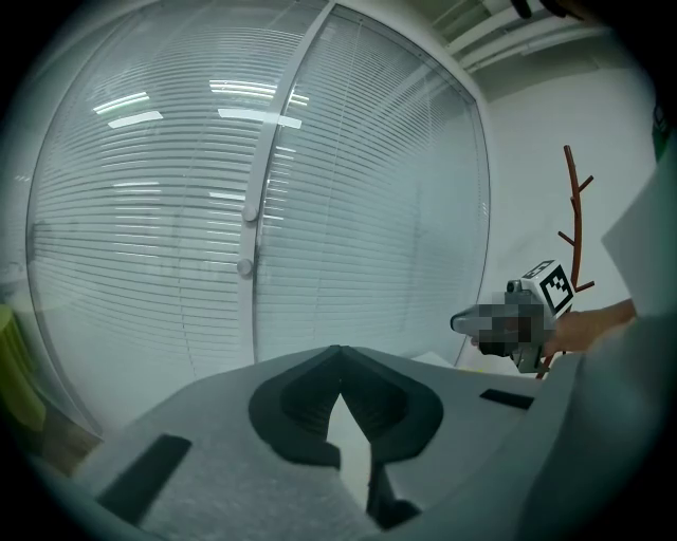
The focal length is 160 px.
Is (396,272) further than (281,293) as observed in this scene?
Yes

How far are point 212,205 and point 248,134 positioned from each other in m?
0.178

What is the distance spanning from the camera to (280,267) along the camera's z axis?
14.02 inches

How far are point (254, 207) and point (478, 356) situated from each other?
125.1 cm

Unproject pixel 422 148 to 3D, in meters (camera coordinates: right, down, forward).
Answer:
(0.297, -0.431, 0.454)

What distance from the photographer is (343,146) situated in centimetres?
35.8

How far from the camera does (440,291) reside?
1.932 ft

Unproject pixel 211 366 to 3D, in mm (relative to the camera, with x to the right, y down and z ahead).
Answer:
(-338, 258, 313)

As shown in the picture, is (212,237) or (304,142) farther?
(304,142)

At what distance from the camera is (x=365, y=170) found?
0.392 meters

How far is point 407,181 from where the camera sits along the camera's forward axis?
44.9cm

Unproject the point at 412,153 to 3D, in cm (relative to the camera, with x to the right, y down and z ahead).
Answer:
(24.2, -38.6, 44.0)

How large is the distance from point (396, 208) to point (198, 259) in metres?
0.526

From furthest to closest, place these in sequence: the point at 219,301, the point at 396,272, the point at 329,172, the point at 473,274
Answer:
the point at 473,274
the point at 396,272
the point at 329,172
the point at 219,301

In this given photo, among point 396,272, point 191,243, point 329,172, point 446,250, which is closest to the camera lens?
point 191,243

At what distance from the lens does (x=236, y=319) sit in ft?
1.057

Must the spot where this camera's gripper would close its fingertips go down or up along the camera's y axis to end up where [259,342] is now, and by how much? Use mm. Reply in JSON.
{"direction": "down", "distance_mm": 138}

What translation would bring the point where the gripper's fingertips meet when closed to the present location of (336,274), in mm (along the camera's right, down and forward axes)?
(-15, -38, 301)

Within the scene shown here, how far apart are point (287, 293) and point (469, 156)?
101.9 centimetres

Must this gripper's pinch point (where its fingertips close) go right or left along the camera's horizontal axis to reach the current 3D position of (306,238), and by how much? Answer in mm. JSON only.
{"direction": "left", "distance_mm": 87}

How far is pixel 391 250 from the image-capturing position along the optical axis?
0.464 m

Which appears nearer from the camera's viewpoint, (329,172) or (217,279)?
(217,279)

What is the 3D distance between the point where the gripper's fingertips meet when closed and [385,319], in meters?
0.428

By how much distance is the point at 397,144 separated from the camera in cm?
41.4

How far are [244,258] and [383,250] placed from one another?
1.176ft

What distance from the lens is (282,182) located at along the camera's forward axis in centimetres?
32.4

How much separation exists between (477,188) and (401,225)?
0.617 m
